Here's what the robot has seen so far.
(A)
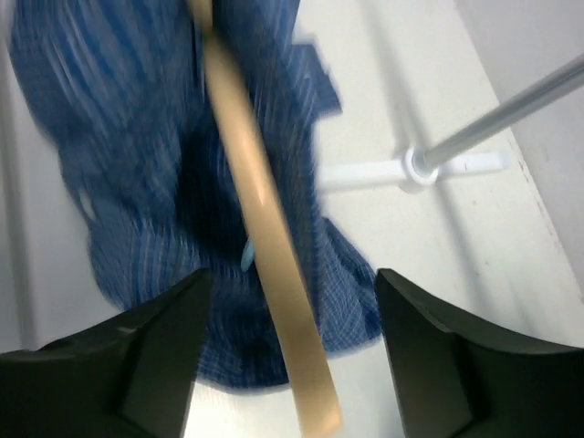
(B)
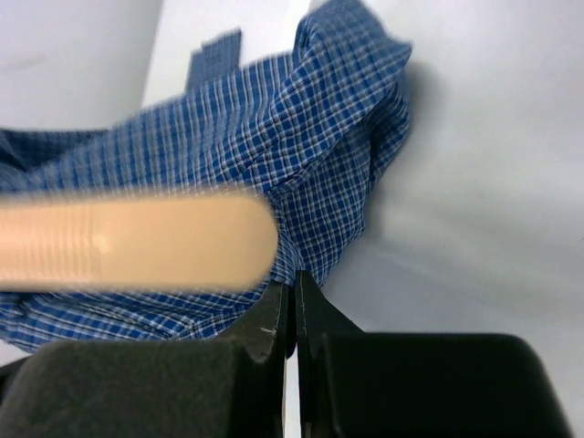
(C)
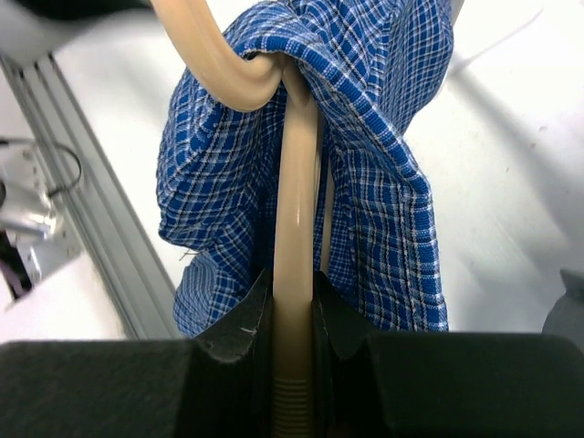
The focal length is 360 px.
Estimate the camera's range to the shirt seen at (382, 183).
Roughly 133 millimeters from the viewpoint.
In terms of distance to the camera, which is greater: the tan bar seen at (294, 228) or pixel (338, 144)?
Pixel (338, 144).
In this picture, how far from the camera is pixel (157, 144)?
I'd say 534 millimeters.
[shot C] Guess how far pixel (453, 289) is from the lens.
Depth: 430 millimeters.
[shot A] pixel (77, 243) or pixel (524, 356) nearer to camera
Pixel (524, 356) is the nearer one.
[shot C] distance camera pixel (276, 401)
It's roughly 105 millimeters from the lens.
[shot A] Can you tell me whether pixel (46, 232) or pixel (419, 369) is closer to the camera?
Looks like pixel (419, 369).
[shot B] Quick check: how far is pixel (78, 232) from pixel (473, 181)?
approx 201 millimeters
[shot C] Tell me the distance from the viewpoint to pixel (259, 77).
I'd estimate 102 millimeters.
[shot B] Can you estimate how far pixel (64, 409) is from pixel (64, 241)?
Estimated: 115 millimeters.
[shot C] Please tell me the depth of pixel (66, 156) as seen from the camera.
Estimated at 562 millimeters.
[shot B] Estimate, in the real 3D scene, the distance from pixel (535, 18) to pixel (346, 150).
I get 123 millimeters.
